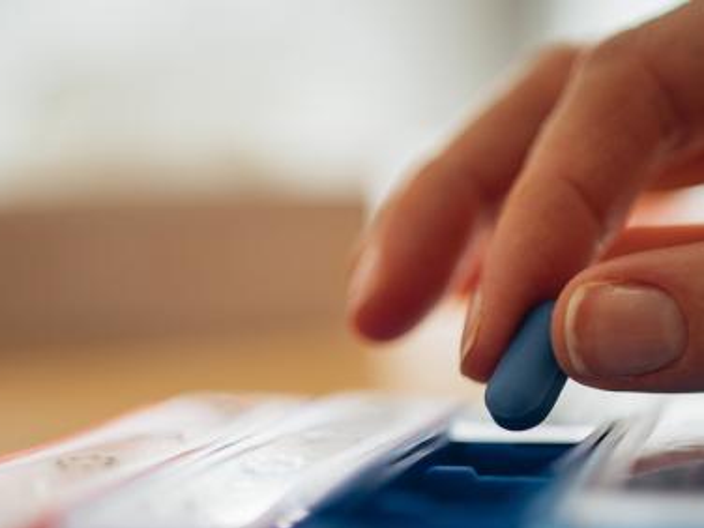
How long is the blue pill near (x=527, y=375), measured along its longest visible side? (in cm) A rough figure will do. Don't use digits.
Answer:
Two centimetres.
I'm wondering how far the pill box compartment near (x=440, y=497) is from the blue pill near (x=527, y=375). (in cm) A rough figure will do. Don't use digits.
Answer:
Four centimetres.
